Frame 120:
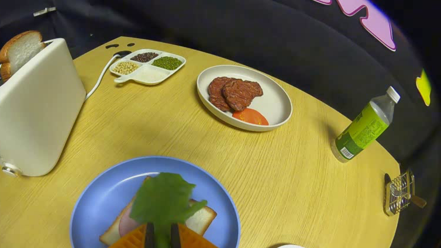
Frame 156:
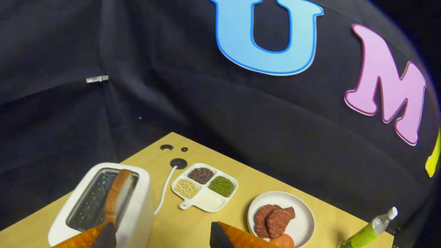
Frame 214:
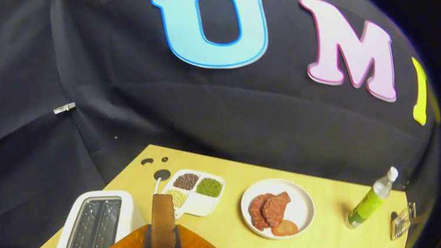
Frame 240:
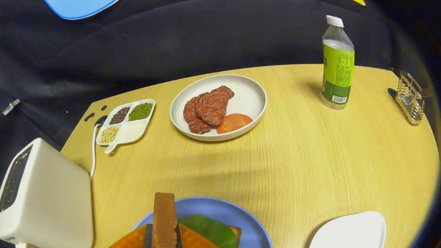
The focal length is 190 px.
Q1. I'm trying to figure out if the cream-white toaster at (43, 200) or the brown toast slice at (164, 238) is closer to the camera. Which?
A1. the brown toast slice

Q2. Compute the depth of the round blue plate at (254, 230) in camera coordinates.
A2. approximately 7.9 inches

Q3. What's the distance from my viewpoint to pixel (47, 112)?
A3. approximately 25.8 inches

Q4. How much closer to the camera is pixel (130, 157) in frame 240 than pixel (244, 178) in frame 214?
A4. 8.7 inches

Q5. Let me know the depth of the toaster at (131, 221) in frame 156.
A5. approximately 8.4 inches

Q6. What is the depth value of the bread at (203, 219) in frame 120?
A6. approximately 7.4 inches

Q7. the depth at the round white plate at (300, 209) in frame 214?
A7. approximately 17.8 inches

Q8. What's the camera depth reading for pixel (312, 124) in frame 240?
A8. approximately 13.4 inches

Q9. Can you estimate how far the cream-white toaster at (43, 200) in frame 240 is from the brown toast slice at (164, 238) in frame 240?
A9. approximately 8.9 inches

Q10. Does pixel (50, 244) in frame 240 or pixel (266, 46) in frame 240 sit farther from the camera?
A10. pixel (266, 46) in frame 240

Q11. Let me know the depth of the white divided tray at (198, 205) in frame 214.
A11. approximately 17.6 inches

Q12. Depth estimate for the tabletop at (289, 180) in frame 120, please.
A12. approximately 11.5 inches

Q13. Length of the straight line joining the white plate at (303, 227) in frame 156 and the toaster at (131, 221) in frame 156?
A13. approximately 17.9 inches

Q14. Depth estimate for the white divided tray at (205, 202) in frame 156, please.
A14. approximately 17.6 inches

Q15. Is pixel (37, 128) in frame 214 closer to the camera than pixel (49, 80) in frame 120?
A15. no

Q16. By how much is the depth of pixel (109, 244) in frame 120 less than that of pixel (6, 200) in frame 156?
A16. 8.4 inches

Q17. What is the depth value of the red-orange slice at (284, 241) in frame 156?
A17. approximately 14.6 inches

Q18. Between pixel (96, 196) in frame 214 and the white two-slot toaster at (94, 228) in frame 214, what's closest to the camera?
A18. the white two-slot toaster at (94, 228) in frame 214

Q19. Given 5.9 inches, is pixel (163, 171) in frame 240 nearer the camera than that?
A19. no

